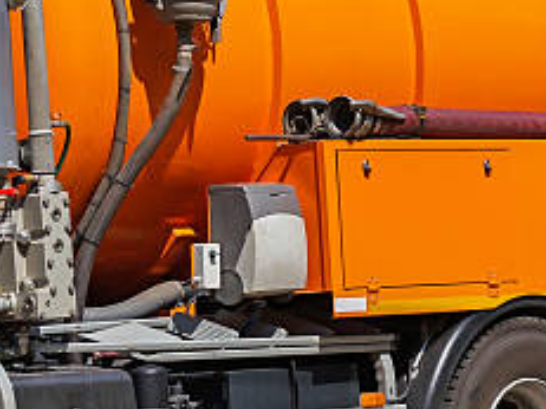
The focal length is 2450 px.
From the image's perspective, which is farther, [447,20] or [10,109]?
[447,20]

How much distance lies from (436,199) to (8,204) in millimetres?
2268

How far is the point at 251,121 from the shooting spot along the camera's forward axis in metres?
10.4

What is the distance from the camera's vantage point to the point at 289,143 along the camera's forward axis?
10.4 meters

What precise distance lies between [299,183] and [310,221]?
17cm

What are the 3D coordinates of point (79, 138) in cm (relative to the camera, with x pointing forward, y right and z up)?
(978, -77, 26)

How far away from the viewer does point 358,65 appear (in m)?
10.8

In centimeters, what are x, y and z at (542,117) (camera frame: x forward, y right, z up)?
(1132, 124, 40)

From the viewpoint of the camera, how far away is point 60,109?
9.68 meters

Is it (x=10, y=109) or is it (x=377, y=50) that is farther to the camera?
(x=377, y=50)

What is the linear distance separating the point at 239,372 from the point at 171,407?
19.5 inches

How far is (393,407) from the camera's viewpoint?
10.5m

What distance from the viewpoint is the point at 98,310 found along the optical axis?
9928 millimetres

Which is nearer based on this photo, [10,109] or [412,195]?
[10,109]

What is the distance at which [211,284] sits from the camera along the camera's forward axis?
33.2ft

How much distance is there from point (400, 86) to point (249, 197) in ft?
3.75

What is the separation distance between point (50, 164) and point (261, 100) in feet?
4.62

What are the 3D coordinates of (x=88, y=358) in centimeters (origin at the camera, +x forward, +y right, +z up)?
(943, -71, -59)

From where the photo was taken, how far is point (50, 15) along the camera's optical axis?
961 cm

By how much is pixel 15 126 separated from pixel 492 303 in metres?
2.78

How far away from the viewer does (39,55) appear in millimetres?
9304
